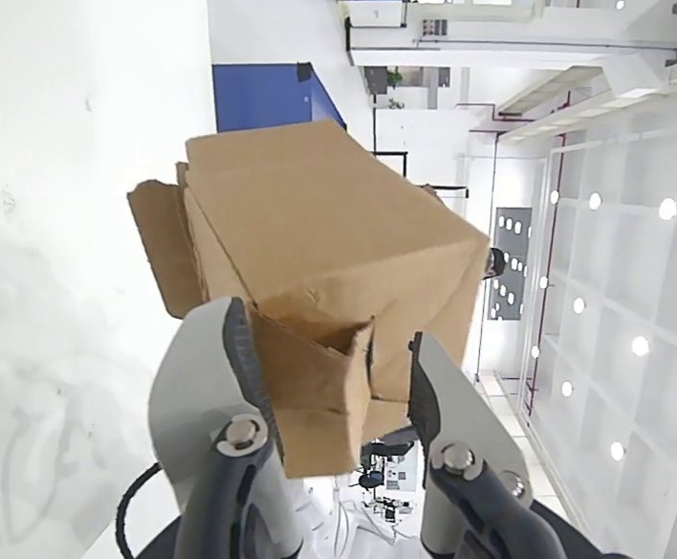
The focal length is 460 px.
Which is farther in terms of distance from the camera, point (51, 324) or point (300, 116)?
point (300, 116)

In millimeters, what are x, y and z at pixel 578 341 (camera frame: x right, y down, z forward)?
(3432, 853, 6179)

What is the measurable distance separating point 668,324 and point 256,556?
5.60 meters

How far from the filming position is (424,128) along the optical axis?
7.10m

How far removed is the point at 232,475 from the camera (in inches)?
3.16

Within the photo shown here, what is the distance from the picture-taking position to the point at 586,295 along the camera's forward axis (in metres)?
6.08

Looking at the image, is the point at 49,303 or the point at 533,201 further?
the point at 533,201

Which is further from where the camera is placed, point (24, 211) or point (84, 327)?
point (84, 327)

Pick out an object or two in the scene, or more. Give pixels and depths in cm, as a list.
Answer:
- carton (332, 230): 14.9 cm

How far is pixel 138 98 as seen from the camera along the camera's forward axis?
0.50 meters

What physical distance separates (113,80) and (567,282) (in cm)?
713.9

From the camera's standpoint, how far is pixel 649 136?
16.663 ft

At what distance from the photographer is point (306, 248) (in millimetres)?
143

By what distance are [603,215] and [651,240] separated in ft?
3.35

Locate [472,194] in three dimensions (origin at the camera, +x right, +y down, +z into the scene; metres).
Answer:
(2.058, -1.292, 7.068)

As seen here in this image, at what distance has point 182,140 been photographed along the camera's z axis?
0.59 meters

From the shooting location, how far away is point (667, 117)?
190.09 inches
